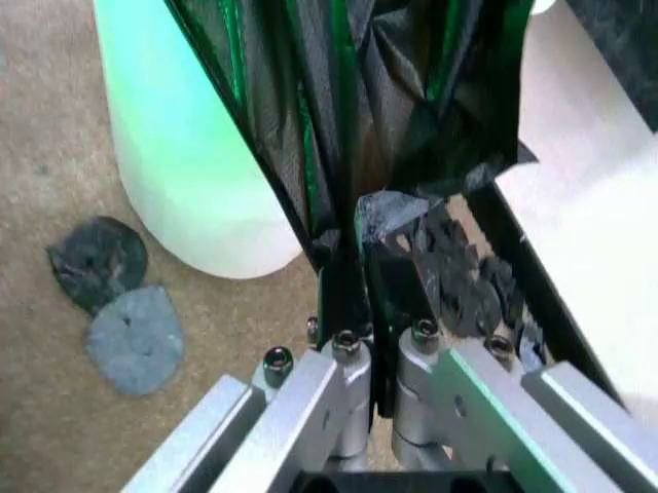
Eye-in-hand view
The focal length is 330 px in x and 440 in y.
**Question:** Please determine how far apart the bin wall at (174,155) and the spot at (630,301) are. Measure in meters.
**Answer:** 0.542 m

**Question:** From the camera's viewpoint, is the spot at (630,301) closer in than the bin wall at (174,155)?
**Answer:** nope

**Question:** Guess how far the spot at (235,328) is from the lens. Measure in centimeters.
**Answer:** 29.7 cm

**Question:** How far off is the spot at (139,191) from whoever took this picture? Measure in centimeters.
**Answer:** 24.5 cm

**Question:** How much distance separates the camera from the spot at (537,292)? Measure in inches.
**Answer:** 19.7 in

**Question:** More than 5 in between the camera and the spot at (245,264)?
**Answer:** yep

